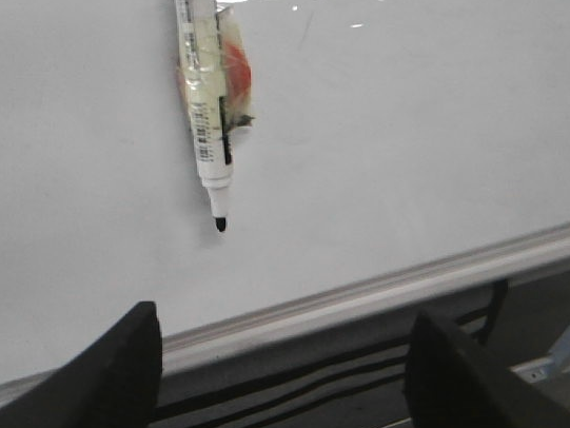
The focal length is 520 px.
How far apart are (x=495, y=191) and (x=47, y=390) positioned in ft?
0.815

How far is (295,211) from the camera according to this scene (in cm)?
25.8

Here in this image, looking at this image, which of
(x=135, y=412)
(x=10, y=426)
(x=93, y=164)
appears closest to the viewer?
(x=10, y=426)

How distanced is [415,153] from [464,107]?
0.032 metres

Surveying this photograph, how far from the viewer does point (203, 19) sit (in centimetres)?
19.8

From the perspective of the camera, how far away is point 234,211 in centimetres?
25.2

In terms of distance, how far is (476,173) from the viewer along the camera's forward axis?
269mm

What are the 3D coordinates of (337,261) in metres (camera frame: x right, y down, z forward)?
(0.028, 0.025, 0.274)

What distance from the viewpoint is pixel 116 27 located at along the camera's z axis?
0.215 m

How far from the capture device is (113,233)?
0.805 feet

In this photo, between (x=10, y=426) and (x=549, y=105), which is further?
(x=549, y=105)

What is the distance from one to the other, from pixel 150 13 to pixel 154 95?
0.034 metres

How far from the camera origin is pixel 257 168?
24.7cm

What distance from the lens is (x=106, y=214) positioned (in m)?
0.242

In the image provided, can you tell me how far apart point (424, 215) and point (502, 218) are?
4.5 centimetres

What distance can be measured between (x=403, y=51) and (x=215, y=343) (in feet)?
0.570

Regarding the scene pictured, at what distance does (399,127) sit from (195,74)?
0.104 m

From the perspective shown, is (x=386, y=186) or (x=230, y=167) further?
(x=386, y=186)

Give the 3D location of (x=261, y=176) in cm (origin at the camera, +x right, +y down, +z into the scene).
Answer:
(-1.1, -1.8, 24.9)

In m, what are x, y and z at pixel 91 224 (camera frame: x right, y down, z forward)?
(-0.090, 0.005, 0.242)

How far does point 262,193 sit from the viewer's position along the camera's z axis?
0.252 m

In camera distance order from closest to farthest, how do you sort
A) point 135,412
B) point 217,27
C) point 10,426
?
1. point 10,426
2. point 135,412
3. point 217,27
